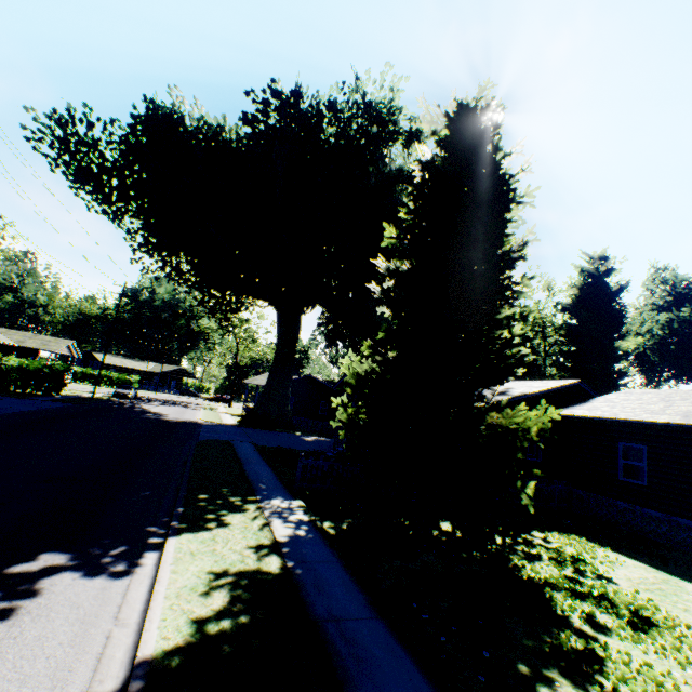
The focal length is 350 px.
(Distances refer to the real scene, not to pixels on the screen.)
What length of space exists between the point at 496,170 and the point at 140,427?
22.2 metres

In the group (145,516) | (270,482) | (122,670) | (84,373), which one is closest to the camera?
(122,670)

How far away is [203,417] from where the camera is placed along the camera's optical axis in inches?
1289

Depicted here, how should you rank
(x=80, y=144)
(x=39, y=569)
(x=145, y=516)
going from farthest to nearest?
1. (x=80, y=144)
2. (x=145, y=516)
3. (x=39, y=569)

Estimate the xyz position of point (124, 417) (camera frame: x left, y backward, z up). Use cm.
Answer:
(1541, -2411, -501)

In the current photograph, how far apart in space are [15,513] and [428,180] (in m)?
13.1

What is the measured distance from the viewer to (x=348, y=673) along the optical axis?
3.99m

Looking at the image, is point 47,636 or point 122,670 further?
point 47,636

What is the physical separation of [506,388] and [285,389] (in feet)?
73.1

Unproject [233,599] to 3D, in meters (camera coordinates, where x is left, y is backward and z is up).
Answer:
(1.64, -5.02, -3.68)

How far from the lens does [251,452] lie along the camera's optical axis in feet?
58.5

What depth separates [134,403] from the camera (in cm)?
3712

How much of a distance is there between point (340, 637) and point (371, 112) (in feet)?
144

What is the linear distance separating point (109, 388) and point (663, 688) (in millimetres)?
71327

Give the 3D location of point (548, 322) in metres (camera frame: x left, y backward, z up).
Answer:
(-24.98, -42.62, 2.86)

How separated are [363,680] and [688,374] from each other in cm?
5591

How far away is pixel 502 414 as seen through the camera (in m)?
9.23

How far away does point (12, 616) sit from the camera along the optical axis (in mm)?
4145

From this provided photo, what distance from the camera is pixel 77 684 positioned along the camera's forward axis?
341 centimetres

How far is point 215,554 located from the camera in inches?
248

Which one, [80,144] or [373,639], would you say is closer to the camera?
[373,639]

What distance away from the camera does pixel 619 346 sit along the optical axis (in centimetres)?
3741
